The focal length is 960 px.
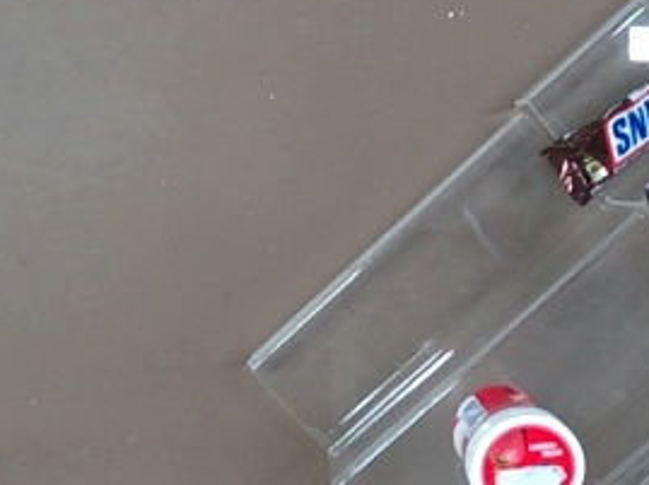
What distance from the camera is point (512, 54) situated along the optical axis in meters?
0.585

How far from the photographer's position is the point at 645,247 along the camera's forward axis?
583 mm

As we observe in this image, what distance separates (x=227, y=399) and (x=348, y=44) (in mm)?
229

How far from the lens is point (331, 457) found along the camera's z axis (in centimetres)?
59.3

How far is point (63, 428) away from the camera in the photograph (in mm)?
603

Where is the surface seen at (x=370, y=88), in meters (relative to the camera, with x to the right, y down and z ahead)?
(0.028, -0.092, 0.588)

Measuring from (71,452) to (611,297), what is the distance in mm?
353

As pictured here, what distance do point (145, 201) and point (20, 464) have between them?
7.36 inches

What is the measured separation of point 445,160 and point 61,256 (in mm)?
243

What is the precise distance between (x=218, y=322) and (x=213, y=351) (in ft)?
0.061

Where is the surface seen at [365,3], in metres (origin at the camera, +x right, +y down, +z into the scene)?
(0.025, -0.141, 0.585)

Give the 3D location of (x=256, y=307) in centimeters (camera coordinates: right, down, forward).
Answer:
(-4.2, 4.1, 59.6)

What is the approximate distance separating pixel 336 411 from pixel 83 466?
16.6 centimetres

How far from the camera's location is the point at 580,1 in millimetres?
583

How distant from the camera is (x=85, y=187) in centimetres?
59.6

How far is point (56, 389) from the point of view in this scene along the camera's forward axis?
0.602 meters

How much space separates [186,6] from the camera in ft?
1.931

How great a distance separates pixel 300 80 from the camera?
589mm
